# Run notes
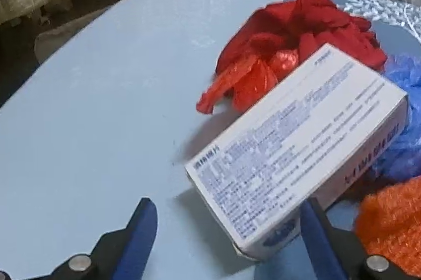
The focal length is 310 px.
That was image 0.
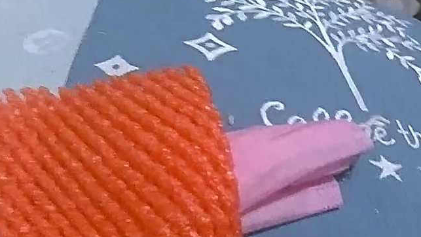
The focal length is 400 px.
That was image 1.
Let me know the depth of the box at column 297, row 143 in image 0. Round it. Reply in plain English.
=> Estimated at 13cm.
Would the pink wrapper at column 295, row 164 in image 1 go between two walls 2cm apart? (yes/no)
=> No
